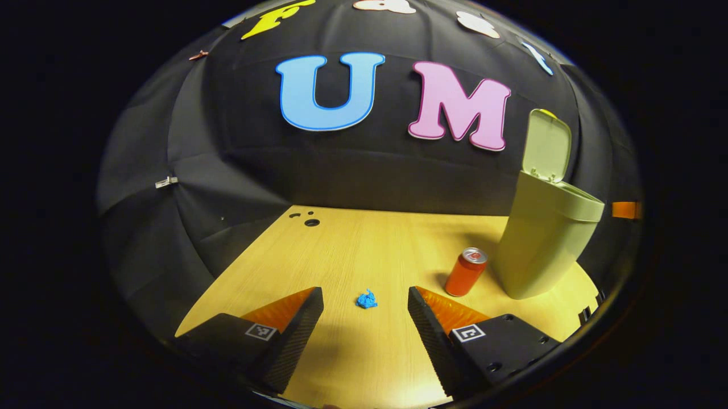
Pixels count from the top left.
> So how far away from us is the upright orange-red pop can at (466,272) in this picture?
approximately 28.9 cm
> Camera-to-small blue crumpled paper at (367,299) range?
approximately 30.6 cm
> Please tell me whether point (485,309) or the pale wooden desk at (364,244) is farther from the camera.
the pale wooden desk at (364,244)
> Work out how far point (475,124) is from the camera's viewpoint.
approximately 43.9 cm
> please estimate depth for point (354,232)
approximately 55.0 cm
